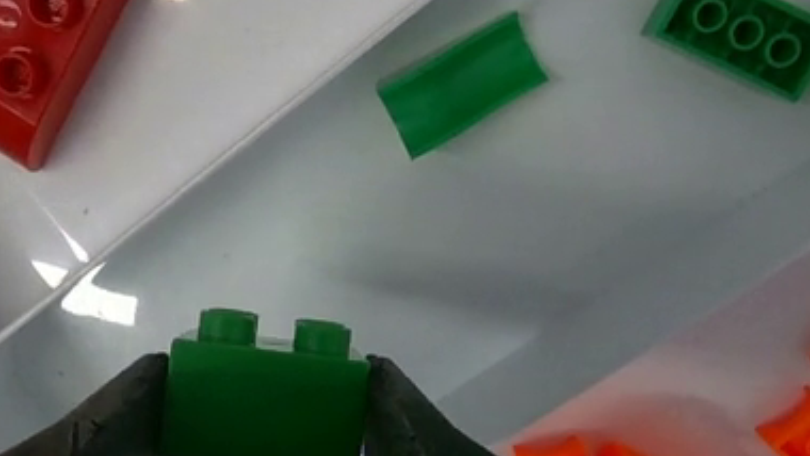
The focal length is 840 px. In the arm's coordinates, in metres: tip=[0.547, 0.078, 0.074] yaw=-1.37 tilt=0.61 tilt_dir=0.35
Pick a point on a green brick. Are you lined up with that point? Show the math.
Green brick: pixel (256, 403)
Where the gripper would land if it went straight down: (263, 374)
Offset right in the picture ≈ 0.000 m
Offset up in the picture ≈ -0.002 m
Picture right, in the arm's axes = (cos(yaw), sin(yaw)) = (cos(-1.37), sin(-1.37)) = (0.199, -0.980)
Picture up, in the arm's axes = (-sin(yaw), cos(yaw)) = (0.980, 0.199)
Move = offset right × picture right + offset up × picture up = 0.000 × (0.199, -0.980) + (-0.002) × (0.980, 0.199) = (-0.002, 0.000) m
Goal = tip + move = (0.547, 0.078) + (-0.002, 0.000) = (0.545, 0.078) m
Length of the move = √((-0.002)² + 0.000²) = 0.002 m
Lined up (within 0.02 m)? 0.002 < 0.02, so yes
